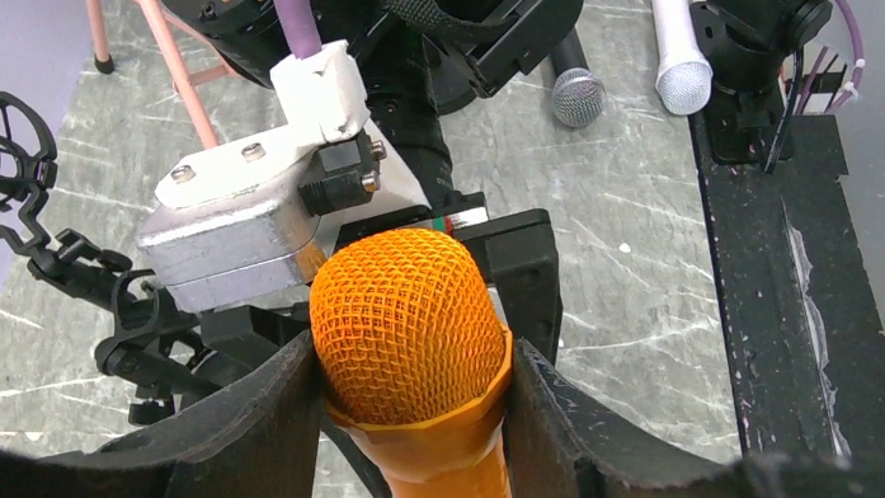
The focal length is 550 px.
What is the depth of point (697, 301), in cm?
46.6
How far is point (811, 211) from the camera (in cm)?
47.8
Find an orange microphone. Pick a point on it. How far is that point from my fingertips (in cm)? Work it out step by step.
Where the fingertips would meet: pixel (421, 348), depth ≈ 14.9 cm
Orange microphone: pixel (413, 341), depth ≈ 11.6 cm
Forward = object depth - fingertip depth = 11.6 - 14.9 = -3.3 cm
Right of the fingertips ≈ 0.0 cm
Down from the fingertips ≈ -0.5 cm
Total distance = sqrt(forward^2 + right^2 + down^2) = sqrt((-3.3)^2 + 0.0^2 + (-0.5)^2) = 3.3 cm
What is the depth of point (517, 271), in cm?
17.0
